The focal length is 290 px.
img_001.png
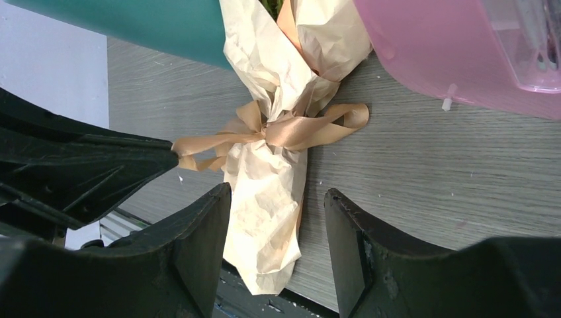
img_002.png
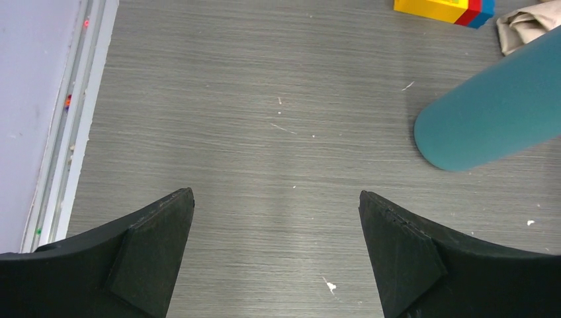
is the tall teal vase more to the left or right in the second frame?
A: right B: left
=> A
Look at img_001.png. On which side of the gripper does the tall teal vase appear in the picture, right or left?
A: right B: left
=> B
